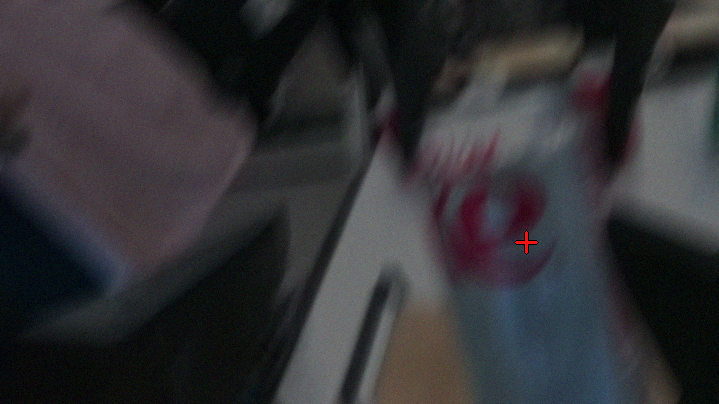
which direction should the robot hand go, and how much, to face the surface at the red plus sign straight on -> Right by 1 inch, down by 1 inch.
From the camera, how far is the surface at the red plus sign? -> 5 inches.
